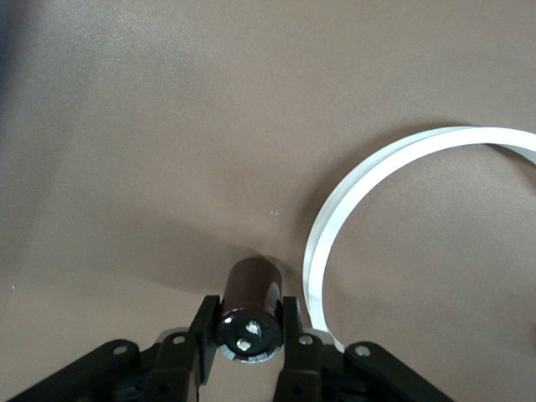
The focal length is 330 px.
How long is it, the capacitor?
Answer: 2.1 inches.
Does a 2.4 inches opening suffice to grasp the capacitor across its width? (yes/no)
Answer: Yes.
